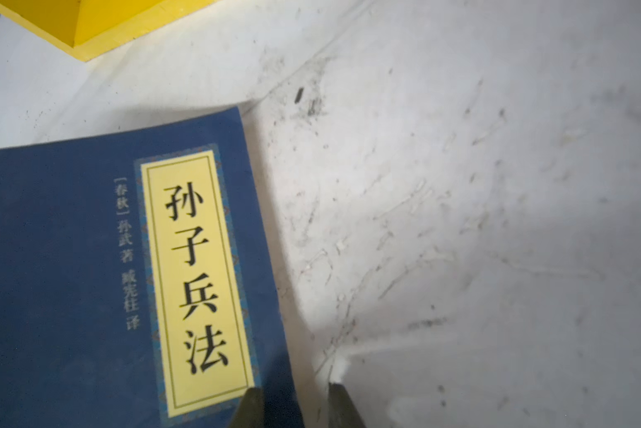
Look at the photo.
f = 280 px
- Hey, how wide's the yellow label? Measure in millimeters.
- ~31 mm.
- How long is the yellow label at its longest point? Measure in millimeters.
- ~93 mm.
